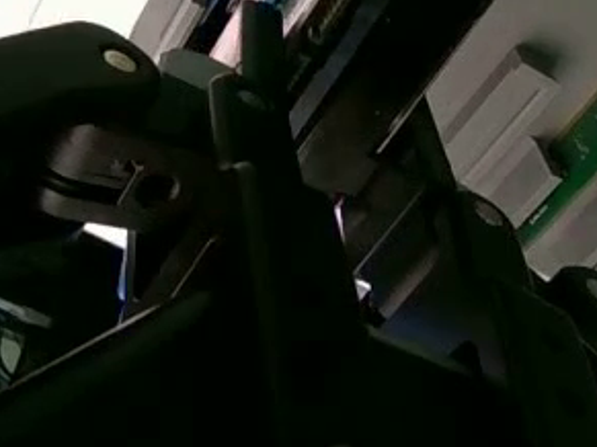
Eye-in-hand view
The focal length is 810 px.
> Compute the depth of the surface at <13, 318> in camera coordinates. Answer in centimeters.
119.1 centimeters or so.
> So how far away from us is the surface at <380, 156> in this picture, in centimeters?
It's roughly 13.9 centimeters from the lens.
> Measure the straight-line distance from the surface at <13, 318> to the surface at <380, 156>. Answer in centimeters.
They're about 114.8 centimeters apart.
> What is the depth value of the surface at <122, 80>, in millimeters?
105 millimeters, roughly.
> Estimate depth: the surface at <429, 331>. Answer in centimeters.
Roughly 11.5 centimeters from the viewpoint.
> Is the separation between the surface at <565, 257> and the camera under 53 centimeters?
Yes
